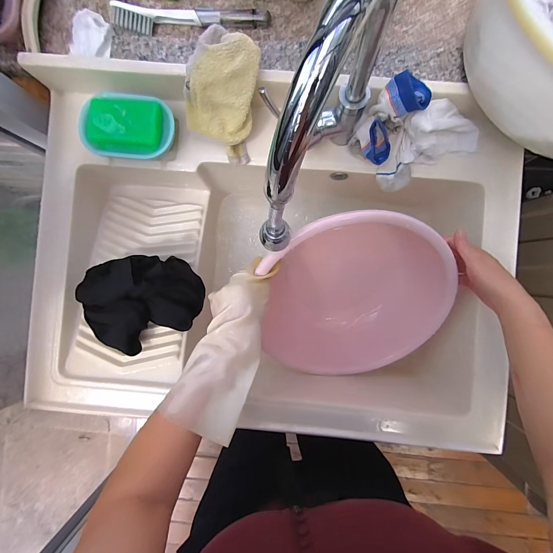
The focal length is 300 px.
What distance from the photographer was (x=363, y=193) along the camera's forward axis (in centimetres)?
72.8

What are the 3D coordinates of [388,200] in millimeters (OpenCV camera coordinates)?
(266, -182, 723)

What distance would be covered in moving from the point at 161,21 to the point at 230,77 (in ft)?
0.66

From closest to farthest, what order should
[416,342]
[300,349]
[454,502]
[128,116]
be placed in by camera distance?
[128,116] < [416,342] < [300,349] < [454,502]

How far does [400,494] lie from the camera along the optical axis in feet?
1.98

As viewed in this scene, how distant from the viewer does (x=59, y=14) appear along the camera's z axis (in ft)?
1.62

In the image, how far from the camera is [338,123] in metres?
0.43

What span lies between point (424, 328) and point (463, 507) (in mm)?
1194

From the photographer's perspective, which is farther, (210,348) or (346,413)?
(346,413)

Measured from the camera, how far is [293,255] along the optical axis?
22.75 inches

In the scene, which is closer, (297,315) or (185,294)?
(185,294)

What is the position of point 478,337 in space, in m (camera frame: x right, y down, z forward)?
(0.331, 0.099, 0.501)

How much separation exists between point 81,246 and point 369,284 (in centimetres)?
52.0

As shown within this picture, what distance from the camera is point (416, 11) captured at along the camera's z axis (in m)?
0.47

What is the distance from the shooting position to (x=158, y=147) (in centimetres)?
47.6

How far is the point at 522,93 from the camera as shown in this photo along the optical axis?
335 millimetres

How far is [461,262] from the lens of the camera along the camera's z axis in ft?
1.50

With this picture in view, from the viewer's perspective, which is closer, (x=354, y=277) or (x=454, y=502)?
(x=354, y=277)

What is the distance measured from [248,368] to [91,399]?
1.002 ft

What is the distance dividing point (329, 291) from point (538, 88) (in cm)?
39.0

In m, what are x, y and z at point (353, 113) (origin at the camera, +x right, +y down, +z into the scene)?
(0.106, -0.224, 0.413)

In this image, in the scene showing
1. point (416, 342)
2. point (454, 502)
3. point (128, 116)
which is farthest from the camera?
point (454, 502)

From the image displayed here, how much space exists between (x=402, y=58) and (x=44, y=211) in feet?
2.01
